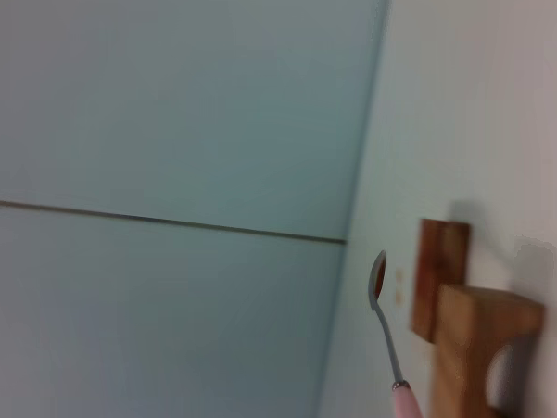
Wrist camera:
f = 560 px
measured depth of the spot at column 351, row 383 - 468 millimeters.
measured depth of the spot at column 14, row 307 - 501 millimeters.
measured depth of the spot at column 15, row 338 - 508 millimeters.
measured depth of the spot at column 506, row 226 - 248 millimeters.
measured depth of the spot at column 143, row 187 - 491 millimeters.
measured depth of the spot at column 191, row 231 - 507 millimeters.
